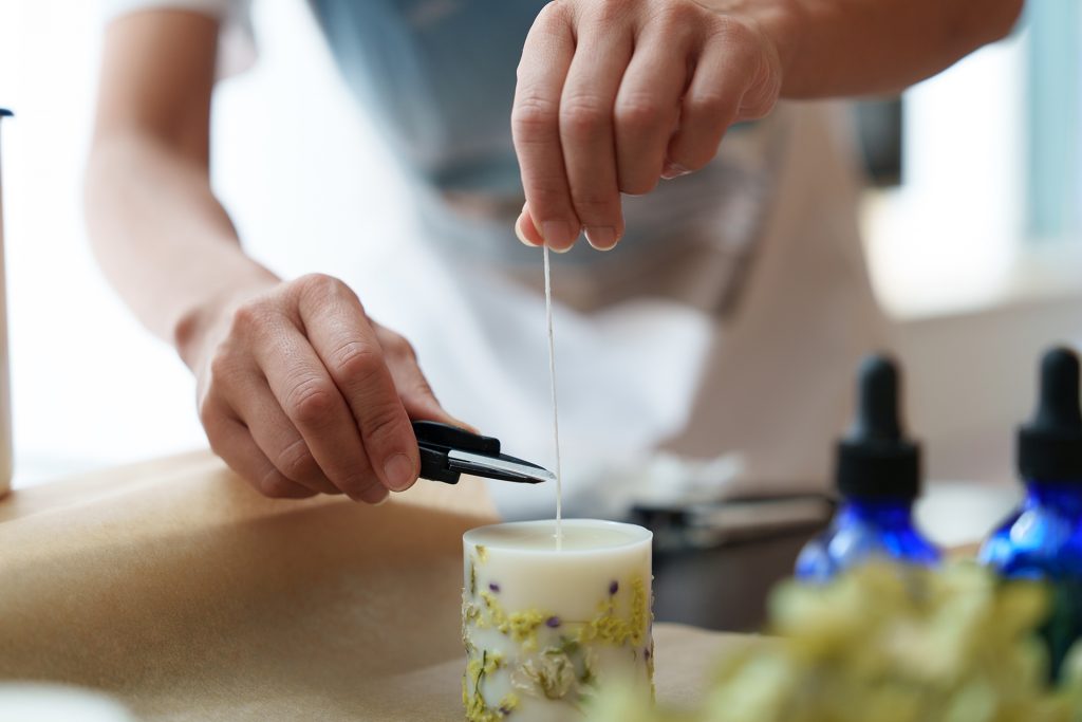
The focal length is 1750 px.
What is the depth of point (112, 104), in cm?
83.0
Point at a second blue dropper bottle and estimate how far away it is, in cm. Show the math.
Position in the image: (872, 487)
Edges: (859, 562), (892, 362)
Size in the image = √((892 - 859)² + (562 - 362)²) = 203 px
Actual size ≈ 6.9 cm
Distance from the camera = focal length × actual size / size in the image = 1750 × 6.9 / 203 = 59.5 cm
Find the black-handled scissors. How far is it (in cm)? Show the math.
Position in the image: (469, 457)
Edges: (416, 442), (555, 480)
Size in the image = √((555 - 416)² + (480 - 442)²) = 144 px
Actual size ≈ 4.6 cm
Distance from the camera = focal length × actual size / size in the image = 1750 × 4.6 / 144 = 55.9 cm
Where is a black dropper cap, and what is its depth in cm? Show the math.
Position in the image: (877, 440)
Edges: (876, 355), (879, 497)
Size in the image = √((879 - 876)² + (497 - 355)²) = 142 px
Actual size ≈ 4.7 cm
Distance from the camera = focal length × actual size / size in the image = 1750 × 4.7 / 142 = 57.9 cm
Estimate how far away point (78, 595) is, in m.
0.55
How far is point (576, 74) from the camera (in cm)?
53.6
